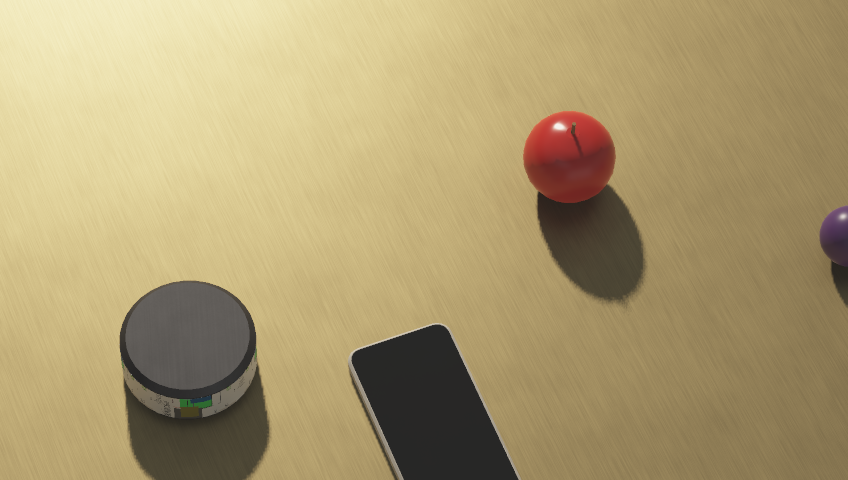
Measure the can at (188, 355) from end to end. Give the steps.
True size ≈ 8.7 cm
Endpoints: (188, 281), (188, 418)
Apparent size = 418 - 281 = 137 px
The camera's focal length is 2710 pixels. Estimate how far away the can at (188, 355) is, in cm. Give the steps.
Distance = focal length · true size / apparent size = 2710 · 8.7 / 137 = 172.1 cm
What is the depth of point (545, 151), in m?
1.750
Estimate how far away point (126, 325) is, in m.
1.687
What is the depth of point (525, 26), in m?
1.865
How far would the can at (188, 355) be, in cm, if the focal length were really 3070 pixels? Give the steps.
Distance = focal length · true size / apparent size = 3070 · 8.7 / 137 = 195.0 cm
